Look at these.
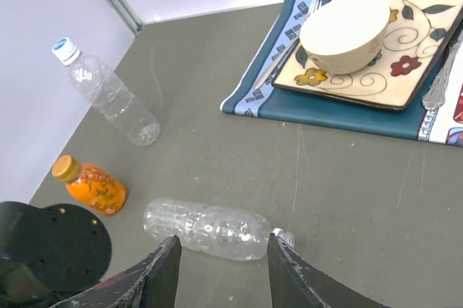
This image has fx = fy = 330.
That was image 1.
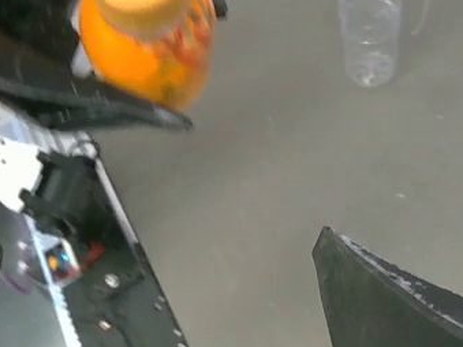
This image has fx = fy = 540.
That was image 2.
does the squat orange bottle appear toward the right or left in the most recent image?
left
